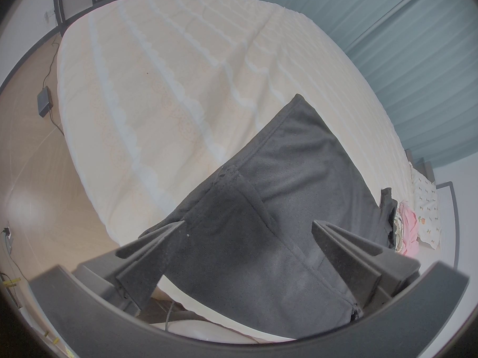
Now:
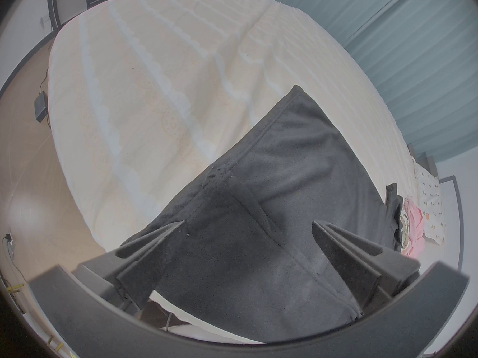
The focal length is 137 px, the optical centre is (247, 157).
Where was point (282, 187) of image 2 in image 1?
[282, 187]
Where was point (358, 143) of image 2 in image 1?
[355, 149]
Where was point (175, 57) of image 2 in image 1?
[187, 64]
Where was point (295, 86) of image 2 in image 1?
[297, 95]
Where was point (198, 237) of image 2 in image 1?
[209, 229]
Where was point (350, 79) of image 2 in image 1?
[350, 85]
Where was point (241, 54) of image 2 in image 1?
[248, 63]
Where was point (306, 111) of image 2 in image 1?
[306, 119]
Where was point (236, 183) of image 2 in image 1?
[243, 183]
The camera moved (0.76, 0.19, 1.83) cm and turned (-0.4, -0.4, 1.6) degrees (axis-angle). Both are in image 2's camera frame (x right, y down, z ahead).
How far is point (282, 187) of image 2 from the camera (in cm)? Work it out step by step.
In image 1: (282, 187)
Lens distortion: small
Without the rotation = (282, 187) rotated by (0.4, 0.4, -1.6) degrees = (284, 185)
Disparity in x = 284 - 282 = 2 px, too small to triangulate
Estimated depth ≈ 14.7 cm
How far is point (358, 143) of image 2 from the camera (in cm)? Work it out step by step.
In image 1: (355, 149)
Lens distortion: too large to triangulate
Estimated depth ≈ 27.2 cm
